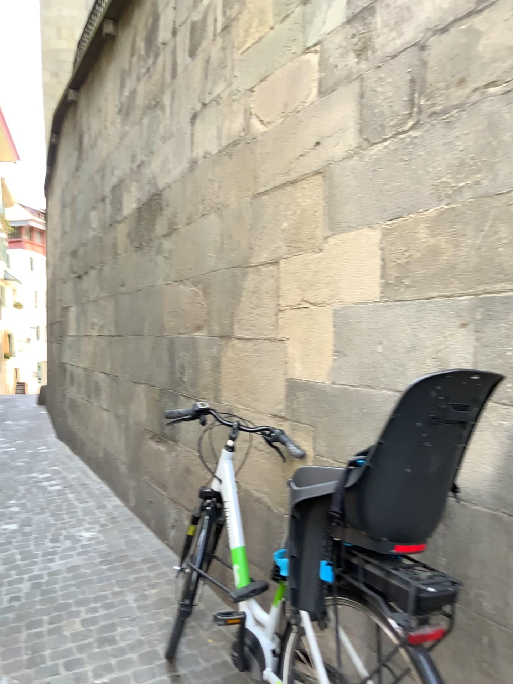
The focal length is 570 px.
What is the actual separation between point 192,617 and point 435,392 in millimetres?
1981

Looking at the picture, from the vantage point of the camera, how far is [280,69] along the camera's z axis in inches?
98.5

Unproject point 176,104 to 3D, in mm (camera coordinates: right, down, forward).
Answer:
(-517, -1501, 3605)

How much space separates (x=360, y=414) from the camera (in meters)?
2.02

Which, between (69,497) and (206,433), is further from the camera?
(69,497)

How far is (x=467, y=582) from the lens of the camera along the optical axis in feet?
5.23

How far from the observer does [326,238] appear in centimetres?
220

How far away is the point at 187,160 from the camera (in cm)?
344

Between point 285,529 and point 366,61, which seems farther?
point 285,529

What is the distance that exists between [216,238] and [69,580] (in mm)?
2099

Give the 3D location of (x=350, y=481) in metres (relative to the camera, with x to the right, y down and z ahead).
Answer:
(0.23, 0.35, 1.43)

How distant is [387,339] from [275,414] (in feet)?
2.57

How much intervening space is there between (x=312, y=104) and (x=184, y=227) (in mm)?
1409

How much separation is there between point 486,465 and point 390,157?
40.5 inches

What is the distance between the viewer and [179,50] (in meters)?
3.59

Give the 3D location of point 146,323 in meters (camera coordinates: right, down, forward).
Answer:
(-0.80, -0.12, 4.09)

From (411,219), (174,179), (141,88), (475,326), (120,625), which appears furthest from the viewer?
(141,88)

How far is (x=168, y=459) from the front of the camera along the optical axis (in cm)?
366

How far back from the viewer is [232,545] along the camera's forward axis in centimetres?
221

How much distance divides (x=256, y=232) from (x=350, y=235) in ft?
2.32

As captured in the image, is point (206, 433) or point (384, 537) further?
point (206, 433)

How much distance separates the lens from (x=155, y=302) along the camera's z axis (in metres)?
3.97

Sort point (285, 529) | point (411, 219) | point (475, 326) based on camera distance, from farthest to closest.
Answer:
point (285, 529)
point (411, 219)
point (475, 326)
